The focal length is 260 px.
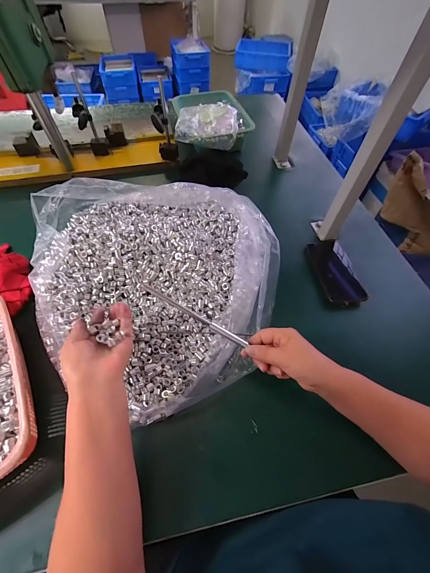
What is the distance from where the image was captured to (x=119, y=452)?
295 millimetres

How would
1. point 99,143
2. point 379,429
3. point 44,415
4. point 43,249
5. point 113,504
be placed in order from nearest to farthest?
point 113,504
point 379,429
point 44,415
point 43,249
point 99,143

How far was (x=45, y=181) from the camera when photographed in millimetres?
704

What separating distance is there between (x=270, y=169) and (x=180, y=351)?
1.942 feet

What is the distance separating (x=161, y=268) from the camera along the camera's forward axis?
20.00 inches

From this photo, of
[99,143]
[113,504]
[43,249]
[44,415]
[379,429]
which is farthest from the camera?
[99,143]

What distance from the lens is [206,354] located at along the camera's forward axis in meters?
0.431

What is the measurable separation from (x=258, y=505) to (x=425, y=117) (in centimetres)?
143.7

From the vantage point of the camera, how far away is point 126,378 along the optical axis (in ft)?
1.333

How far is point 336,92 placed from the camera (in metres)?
1.259

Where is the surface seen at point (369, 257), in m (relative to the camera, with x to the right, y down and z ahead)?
(0.339, -0.063, 0.567)

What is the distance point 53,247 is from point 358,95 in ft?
4.608

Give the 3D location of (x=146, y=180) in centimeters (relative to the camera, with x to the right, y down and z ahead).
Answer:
(-19.9, -31.0, 75.7)

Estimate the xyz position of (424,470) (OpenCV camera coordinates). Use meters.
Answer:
(0.268, 0.235, 0.331)

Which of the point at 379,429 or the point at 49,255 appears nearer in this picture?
the point at 379,429

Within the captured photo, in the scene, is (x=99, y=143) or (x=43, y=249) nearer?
(x=43, y=249)

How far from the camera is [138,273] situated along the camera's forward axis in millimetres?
506

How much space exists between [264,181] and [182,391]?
1.992 ft

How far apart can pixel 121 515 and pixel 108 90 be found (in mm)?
2694

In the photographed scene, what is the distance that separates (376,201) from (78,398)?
61.66 inches

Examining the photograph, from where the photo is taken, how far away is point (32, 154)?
72.8cm

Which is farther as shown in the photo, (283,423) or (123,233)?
(123,233)

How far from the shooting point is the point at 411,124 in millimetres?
1073
